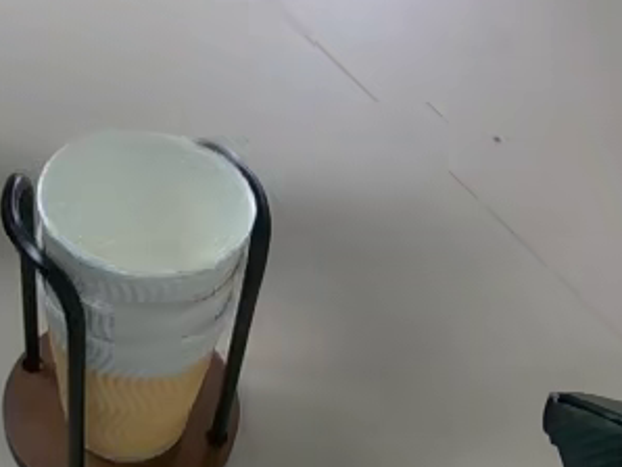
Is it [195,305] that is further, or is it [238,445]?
[238,445]

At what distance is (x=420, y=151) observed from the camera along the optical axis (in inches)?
21.28

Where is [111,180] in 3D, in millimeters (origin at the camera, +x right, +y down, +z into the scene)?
(-63, -17, 259)

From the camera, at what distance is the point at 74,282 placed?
23.8 cm

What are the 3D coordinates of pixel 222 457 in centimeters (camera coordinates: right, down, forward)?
(-3.6, 9.2, 33.0)

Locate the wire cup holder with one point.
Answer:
(122,457)

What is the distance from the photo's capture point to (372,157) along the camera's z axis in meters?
0.52

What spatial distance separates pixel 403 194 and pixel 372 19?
206mm

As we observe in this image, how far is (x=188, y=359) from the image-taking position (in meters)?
0.28

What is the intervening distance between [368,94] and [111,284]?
1.207 feet

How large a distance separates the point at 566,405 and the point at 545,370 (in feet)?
1.09

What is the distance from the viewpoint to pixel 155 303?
0.800 feet

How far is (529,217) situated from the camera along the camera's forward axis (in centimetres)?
51.6

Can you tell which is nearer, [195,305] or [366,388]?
[195,305]

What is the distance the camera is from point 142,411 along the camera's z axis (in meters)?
0.29

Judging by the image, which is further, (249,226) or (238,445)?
(238,445)

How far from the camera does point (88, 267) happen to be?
0.762ft

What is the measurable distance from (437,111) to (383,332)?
212 millimetres
